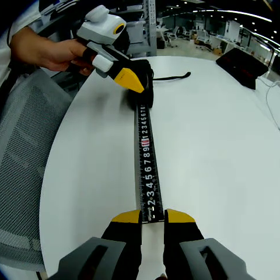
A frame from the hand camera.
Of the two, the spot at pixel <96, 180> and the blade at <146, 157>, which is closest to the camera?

the blade at <146, 157>

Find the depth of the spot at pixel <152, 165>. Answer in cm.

13.0cm

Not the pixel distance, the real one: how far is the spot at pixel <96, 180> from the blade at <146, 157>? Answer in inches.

3.3in

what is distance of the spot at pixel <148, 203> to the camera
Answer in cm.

10.8cm

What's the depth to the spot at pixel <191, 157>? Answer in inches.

6.6in

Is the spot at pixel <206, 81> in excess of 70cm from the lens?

no

